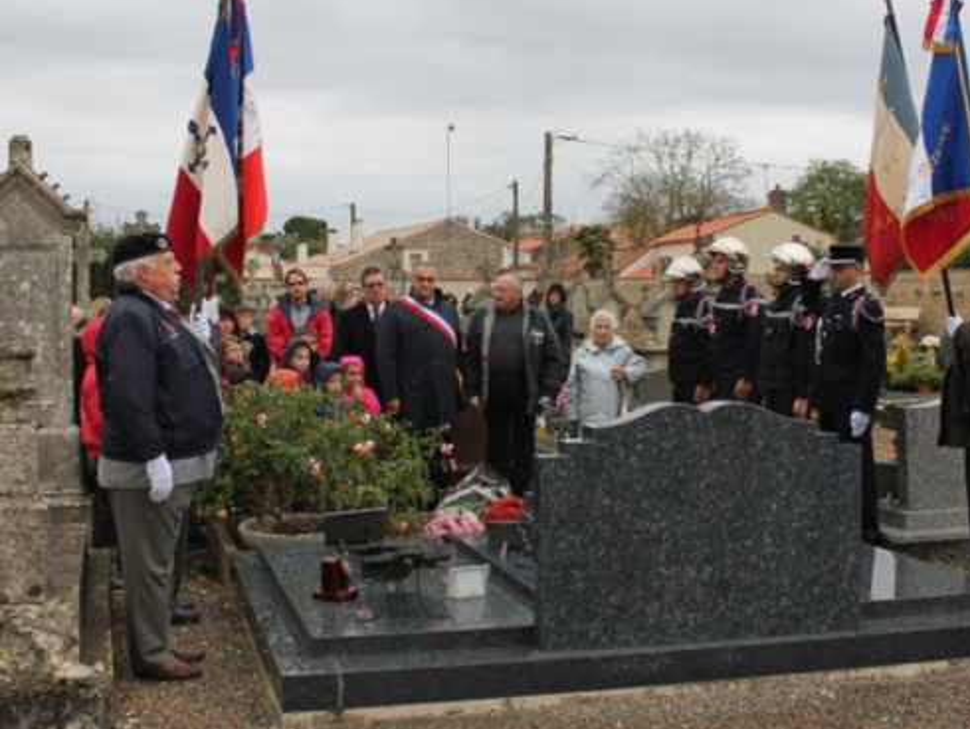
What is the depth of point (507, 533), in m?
7.566
